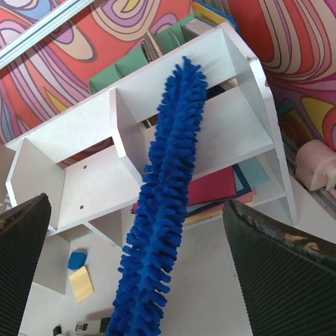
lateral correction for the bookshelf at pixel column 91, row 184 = left
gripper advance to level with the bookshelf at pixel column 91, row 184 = 9in
